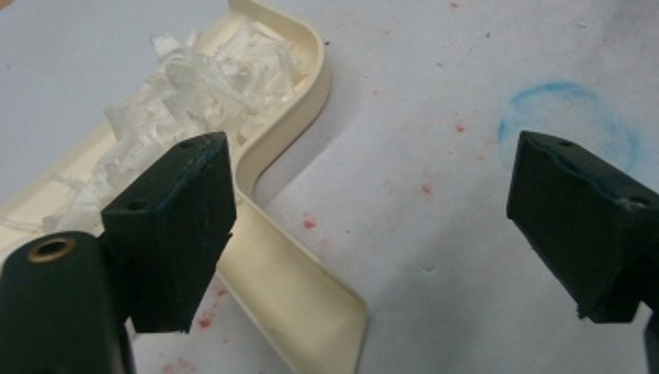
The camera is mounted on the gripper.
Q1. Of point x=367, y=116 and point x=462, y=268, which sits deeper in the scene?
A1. Point x=367, y=116

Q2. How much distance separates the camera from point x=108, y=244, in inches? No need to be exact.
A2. 3 inches

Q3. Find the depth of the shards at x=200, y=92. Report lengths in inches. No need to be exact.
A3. 6 inches

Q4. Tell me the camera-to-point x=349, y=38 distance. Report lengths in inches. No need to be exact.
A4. 8 inches

